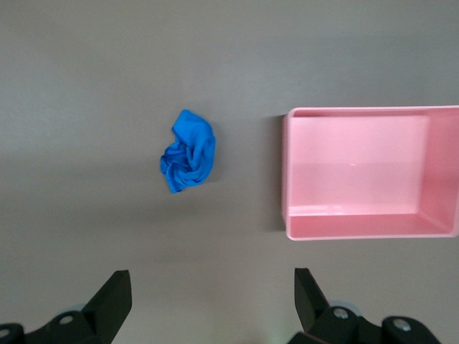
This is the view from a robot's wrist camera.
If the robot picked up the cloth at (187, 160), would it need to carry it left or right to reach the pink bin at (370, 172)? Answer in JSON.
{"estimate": "right"}

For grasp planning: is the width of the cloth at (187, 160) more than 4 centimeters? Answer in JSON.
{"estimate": true}

